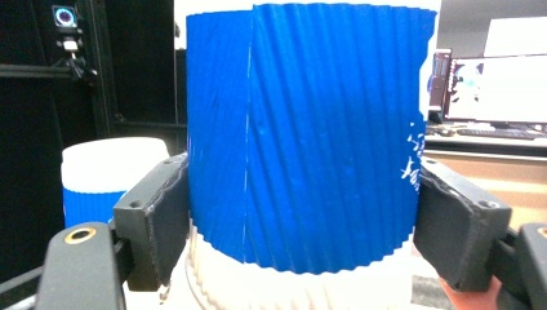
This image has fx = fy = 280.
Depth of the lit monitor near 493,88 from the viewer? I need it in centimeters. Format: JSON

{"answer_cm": 156.7}

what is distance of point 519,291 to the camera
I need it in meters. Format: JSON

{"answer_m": 0.061}

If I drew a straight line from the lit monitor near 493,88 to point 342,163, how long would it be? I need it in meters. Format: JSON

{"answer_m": 1.982}

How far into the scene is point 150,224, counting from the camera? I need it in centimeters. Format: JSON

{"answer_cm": 6.6}

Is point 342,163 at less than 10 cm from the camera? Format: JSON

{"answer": true}

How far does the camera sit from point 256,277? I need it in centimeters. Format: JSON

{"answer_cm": 6.4}

